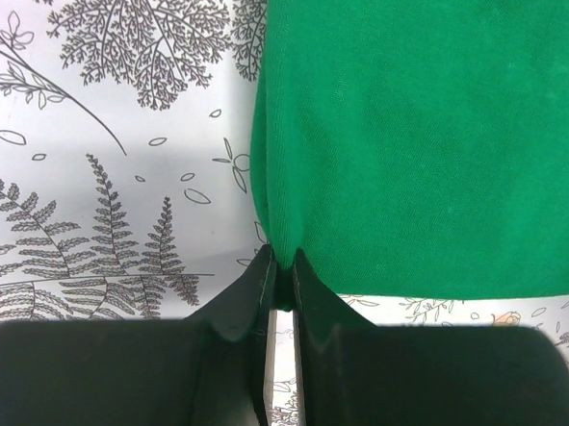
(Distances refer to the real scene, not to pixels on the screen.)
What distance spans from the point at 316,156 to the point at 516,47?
7.5cm

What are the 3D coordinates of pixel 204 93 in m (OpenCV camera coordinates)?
(-0.025, -0.038, 0.120)

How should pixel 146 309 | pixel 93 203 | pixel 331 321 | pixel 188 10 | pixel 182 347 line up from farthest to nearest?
pixel 146 309, pixel 93 203, pixel 188 10, pixel 331 321, pixel 182 347

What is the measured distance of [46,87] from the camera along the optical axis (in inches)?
4.37

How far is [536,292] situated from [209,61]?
0.176 m

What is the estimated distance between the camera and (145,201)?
5.21 inches

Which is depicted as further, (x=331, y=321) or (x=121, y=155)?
(x=121, y=155)

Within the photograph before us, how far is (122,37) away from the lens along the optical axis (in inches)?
4.30

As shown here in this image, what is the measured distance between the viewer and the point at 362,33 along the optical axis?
0.116 metres

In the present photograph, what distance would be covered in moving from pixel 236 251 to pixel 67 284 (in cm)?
6.4

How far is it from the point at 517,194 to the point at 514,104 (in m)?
0.037

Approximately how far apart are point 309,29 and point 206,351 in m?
0.102

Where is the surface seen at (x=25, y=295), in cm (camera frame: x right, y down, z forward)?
(-9.7, 3.1, 14.0)

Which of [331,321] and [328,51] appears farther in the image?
[328,51]

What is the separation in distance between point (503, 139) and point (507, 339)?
0.127m

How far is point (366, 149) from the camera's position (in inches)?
5.23

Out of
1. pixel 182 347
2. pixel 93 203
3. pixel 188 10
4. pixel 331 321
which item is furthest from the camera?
pixel 93 203

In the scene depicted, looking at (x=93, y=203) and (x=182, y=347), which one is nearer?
(x=182, y=347)

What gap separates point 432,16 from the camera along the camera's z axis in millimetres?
115

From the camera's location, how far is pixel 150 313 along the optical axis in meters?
0.153

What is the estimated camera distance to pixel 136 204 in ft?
0.433

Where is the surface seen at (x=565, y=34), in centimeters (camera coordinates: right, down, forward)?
(9.2, -5.9, 12.2)

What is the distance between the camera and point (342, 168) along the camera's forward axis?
5.29 inches
